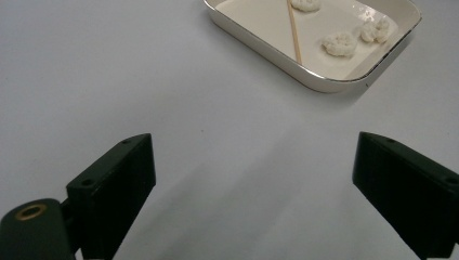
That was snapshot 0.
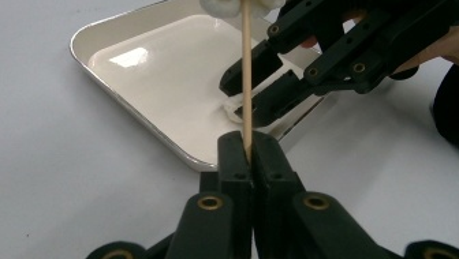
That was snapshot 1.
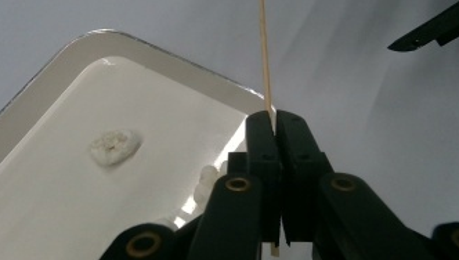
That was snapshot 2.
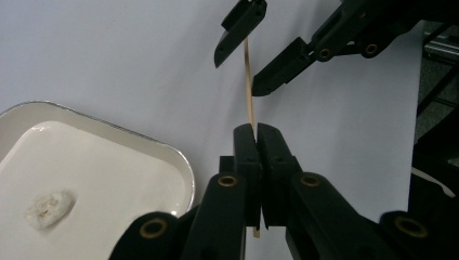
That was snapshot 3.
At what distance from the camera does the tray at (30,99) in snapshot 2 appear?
18.2 cm
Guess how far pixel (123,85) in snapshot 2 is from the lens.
19.5 cm
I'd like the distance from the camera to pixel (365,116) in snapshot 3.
17.4 cm
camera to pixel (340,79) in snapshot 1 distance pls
15.8 cm
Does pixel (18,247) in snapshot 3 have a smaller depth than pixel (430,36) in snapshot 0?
Yes
